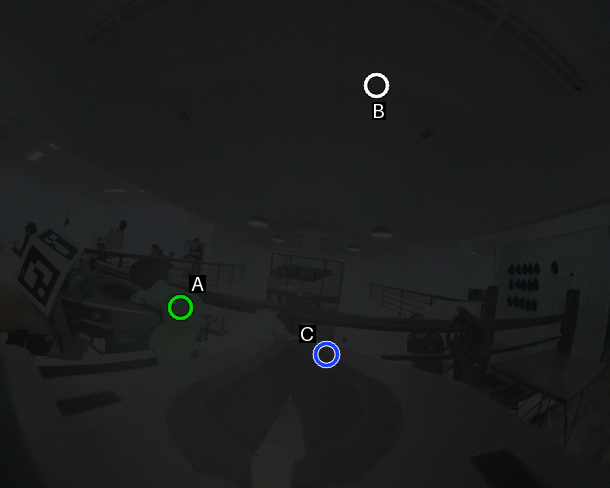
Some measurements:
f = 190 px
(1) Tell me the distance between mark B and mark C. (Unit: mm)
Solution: 2914 mm
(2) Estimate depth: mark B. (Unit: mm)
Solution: 1953 mm
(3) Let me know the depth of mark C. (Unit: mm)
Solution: 71 mm
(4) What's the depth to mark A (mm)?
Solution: 214 mm
